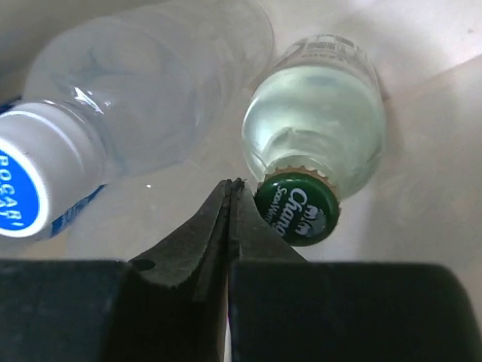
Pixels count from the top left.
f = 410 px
<question>When passing the blue-and-white cap seen at column 16, row 171 over to the green cap seen at column 299, row 207, does the object travel leftward in the photo?</question>
<answer>no</answer>
<question>A point one quarter of the way from the blue-and-white cap seen at column 16, row 171 toward the green cap seen at column 299, row 207 lies on which side of the blue-and-white cap seen at column 16, row 171, left or right?</question>
<answer>right</answer>
